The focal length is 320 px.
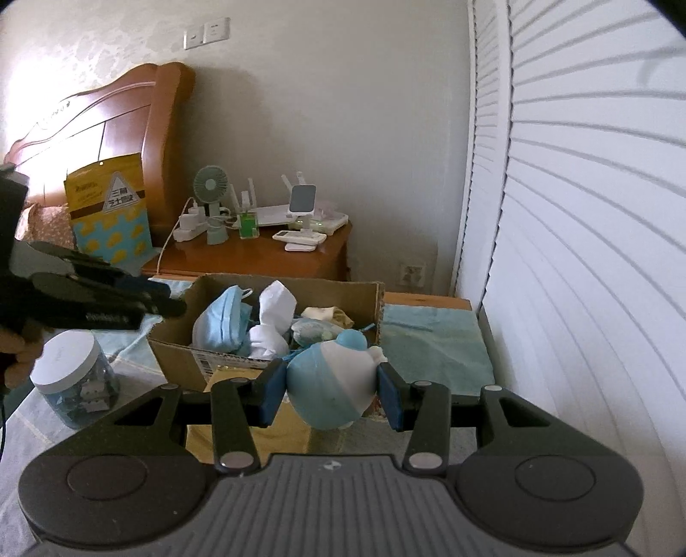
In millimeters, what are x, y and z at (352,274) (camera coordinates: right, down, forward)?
(70, -68, 1070)

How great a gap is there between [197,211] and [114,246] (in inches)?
10.95

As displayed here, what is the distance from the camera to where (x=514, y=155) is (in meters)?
0.33

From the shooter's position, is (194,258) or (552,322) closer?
(552,322)

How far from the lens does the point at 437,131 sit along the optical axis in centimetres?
78.3

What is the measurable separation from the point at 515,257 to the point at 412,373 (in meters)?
0.18

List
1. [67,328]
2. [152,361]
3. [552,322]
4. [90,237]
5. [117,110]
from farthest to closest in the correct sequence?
1. [117,110]
2. [90,237]
3. [152,361]
4. [552,322]
5. [67,328]

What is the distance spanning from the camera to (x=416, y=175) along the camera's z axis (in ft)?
2.83

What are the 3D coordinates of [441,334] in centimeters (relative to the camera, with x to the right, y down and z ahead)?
(13.6, 5.0, 37.8)

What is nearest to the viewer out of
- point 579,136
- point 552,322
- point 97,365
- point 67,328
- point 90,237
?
point 67,328

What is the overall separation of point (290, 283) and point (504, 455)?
335 mm

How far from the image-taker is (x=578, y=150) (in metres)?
0.17

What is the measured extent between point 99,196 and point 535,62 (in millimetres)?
994

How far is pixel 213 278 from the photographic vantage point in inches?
15.27

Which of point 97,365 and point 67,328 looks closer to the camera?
point 67,328

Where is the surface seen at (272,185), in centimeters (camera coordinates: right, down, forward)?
(-18.9, -34.7, 96.9)

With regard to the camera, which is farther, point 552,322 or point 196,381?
point 196,381

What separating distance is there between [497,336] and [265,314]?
0.29 m

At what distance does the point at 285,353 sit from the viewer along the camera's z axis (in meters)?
0.29

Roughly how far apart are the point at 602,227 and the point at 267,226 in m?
0.82

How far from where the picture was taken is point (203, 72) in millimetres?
809

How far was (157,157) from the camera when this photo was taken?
0.78 m

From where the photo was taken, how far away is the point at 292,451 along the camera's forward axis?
0.19 metres
